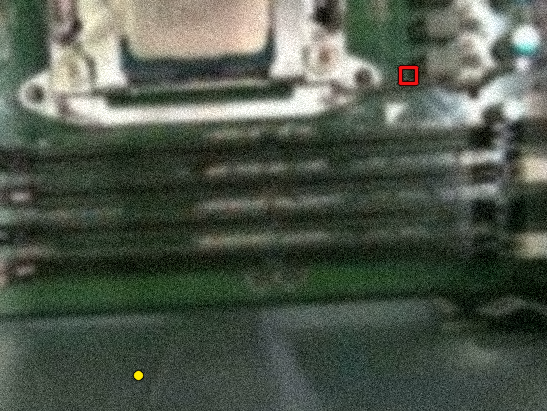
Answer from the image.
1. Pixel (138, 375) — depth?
about 13.1 centimeters
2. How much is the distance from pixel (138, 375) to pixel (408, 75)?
about 12.2 centimeters
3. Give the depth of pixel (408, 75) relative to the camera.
about 20.9 centimeters
